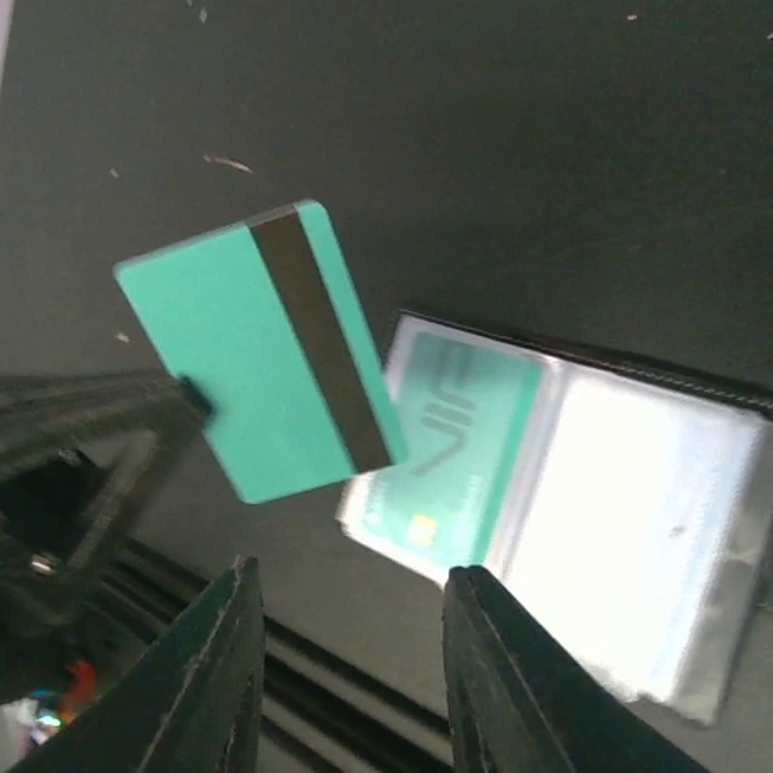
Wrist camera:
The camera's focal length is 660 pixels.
1. Which piece, right or left, would the teal VIP card at (249, 311) land in if the picture were sliced top to bottom at a point between the teal credit card at (466, 394) and the teal VIP card at (249, 311)?
Left.
2. If the robot visits the teal VIP card at (249, 311) first and then the teal credit card at (466, 394), which way does it travel between them, left or right?
Right.
